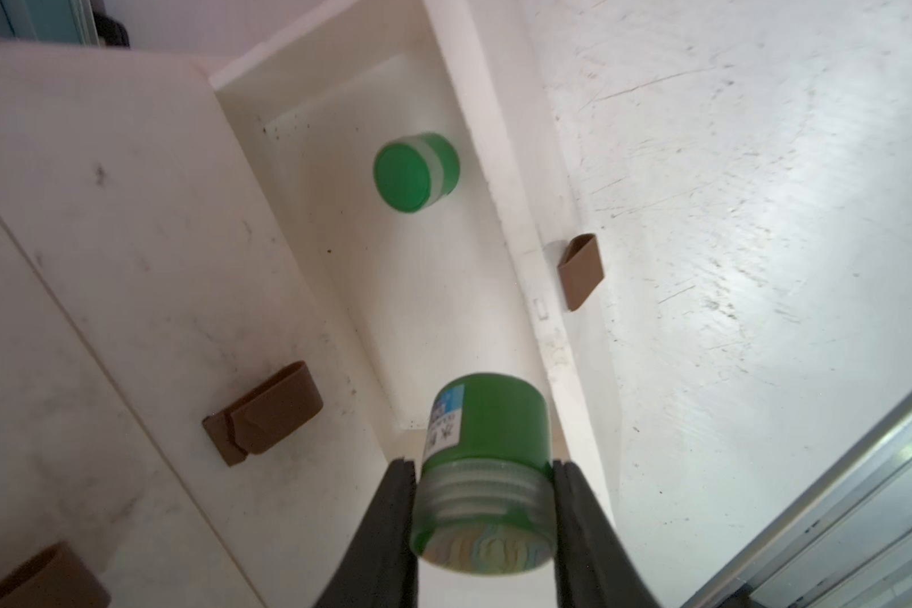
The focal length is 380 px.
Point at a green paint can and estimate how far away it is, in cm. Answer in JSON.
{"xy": [485, 497], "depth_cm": 7.4}
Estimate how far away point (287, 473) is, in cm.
15.4
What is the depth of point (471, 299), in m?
0.249
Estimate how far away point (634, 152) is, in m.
0.187
